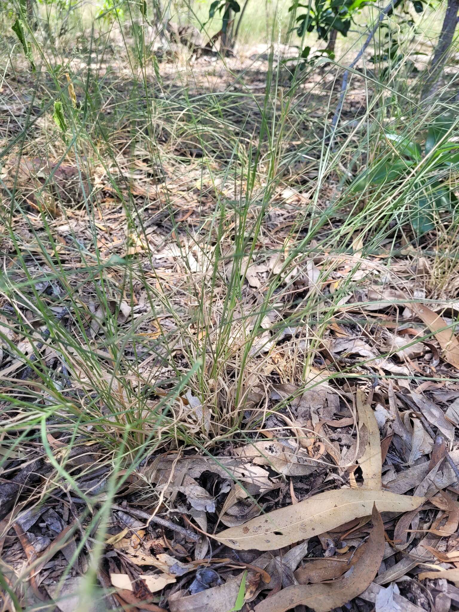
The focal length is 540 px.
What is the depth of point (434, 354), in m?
0.488
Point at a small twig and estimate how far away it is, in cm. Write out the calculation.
Location: (159, 522)
Edges: (112, 505), (200, 538)
Apparent span = √((200 - 112)² + (538 - 505)²) = 94 px
Actual span ≈ 6.3 cm
Distance from the camera = focal length × actual span / apparent span = 540 × 6.3 / 94 = 36.2 cm
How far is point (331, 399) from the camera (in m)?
0.443
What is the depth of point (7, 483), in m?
0.372
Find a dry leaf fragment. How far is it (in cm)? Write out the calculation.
Location: (311, 518)
Edges: (218, 540), (422, 497)
Apparent span = √((422 - 218)² + (540 - 497)²) = 208 px
Actual span ≈ 14.1 cm
Distance from the camera = focal length × actual span / apparent span = 540 × 14.1 / 208 = 36.6 cm
